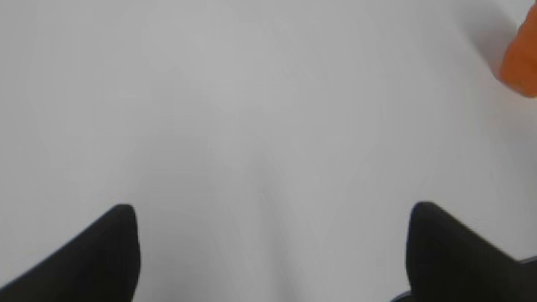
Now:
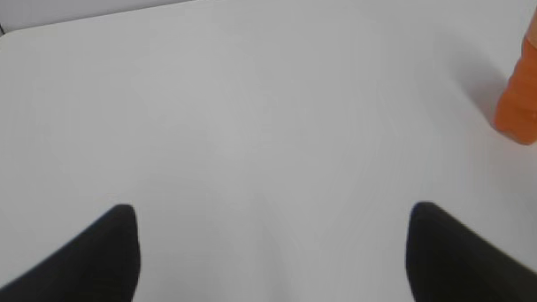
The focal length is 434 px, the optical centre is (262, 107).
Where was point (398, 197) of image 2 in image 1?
[397, 154]
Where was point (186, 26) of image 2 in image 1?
out of view
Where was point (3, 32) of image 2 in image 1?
out of view
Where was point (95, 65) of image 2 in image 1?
[75, 10]
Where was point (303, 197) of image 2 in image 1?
[298, 154]
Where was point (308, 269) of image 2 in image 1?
[303, 229]
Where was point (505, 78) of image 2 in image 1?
[515, 26]
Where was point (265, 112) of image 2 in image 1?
[259, 63]
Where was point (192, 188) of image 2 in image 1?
[182, 145]
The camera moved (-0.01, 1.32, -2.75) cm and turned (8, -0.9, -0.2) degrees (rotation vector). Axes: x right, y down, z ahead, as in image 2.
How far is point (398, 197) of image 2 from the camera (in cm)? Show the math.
In image 1: (397, 154)
Lens distortion: small
Corrected for the turn = (397, 154) rotated by (-8, 0.9, 0.2) degrees = (408, 218)
Disparity in y = 218 − 197 = 21 px
Pixels from centre = 218 − 107 = 111 px
Depth = (focal length × move down − pixels from centre × move ahead) ÷ disparity = (434 × 1.32 − 111 × (-2.75)) ÷ 21 = (572.88 − (-305.25)) ÷ 21 = 878.13 ÷ 21 = 41.8 cm
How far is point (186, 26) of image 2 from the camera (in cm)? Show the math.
In image 1: out of view, so can't triangulate
Depth by eye ≈ 67.0 cm
